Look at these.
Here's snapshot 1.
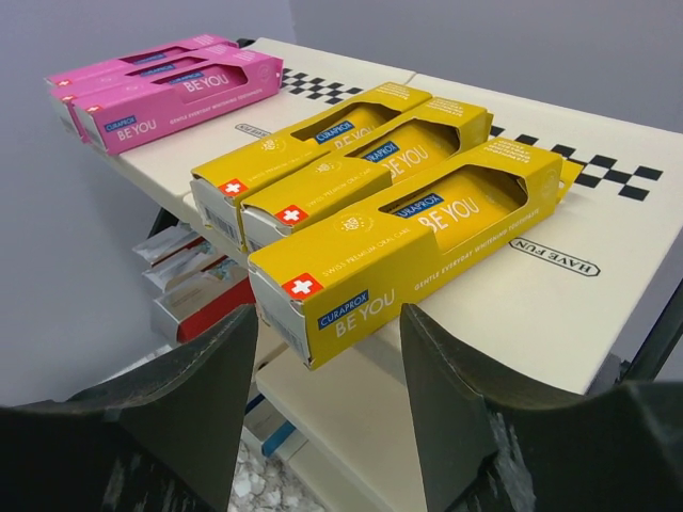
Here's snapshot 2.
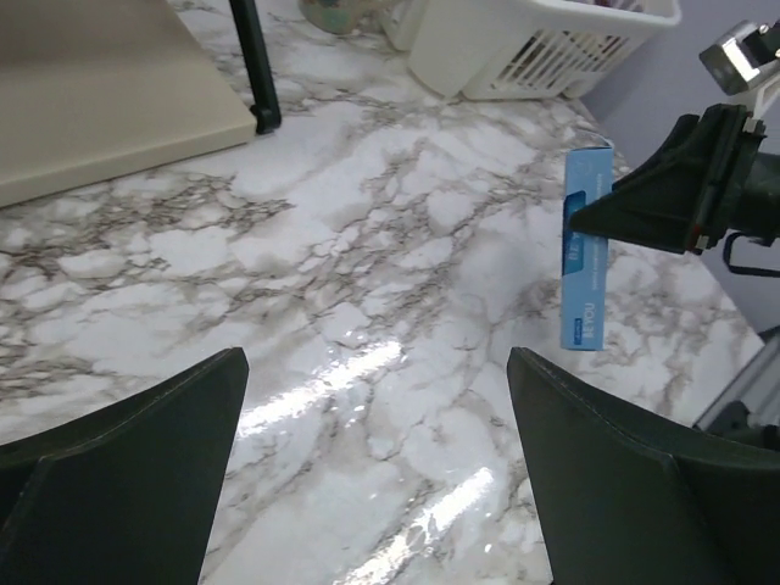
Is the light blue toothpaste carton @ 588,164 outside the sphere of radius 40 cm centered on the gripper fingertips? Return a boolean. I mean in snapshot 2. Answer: False
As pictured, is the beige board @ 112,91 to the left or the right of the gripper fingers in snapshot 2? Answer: Left.
